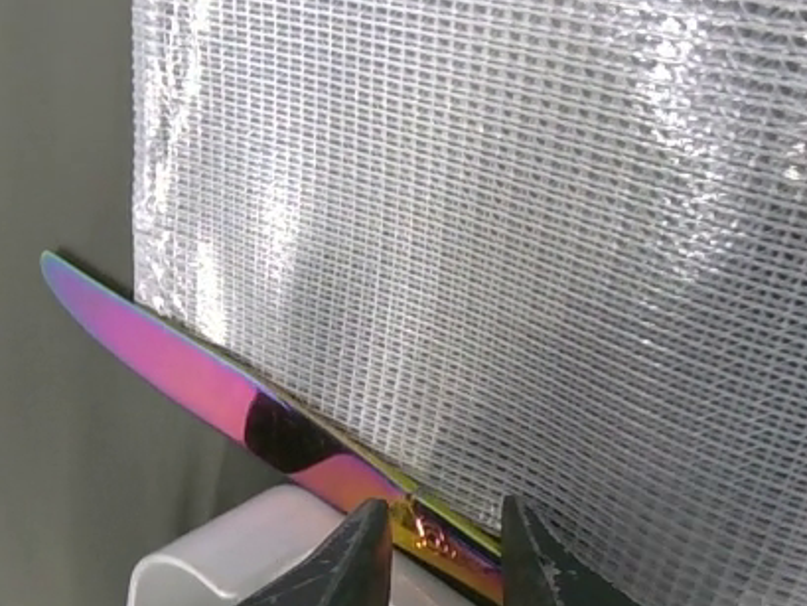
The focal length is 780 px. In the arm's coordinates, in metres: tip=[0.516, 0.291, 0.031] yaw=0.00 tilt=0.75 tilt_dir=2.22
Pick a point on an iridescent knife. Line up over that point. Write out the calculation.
Iridescent knife: pixel (192, 372)
Spot straight below the gripper: (464, 498)
Gap right in the picture ≈ -0.073 m
Gap up in the picture ≈ 0.016 m
Picture right, in the arm's axes = (cos(yaw), sin(yaw)) = (cos(0.00), sin(0.00)) = (1.000, 0.000)
Picture up, in the arm's axes = (-sin(yaw), cos(yaw)) = (0.000, 1.000)
Move = gap right × picture right + gap up × picture up = -0.073 × (1.000, 0.000) + 0.016 × (0.000, 1.000) = (-0.073, 0.016) m
New position = tip + move = (0.516, 0.291) + (-0.073, 0.016) = (0.443, 0.307) m
Distance to move = √((-0.073)² + 0.016²) = 0.075 m
Lined up already (within 0.02 m)? 0.075 ≥ 0.02, so no
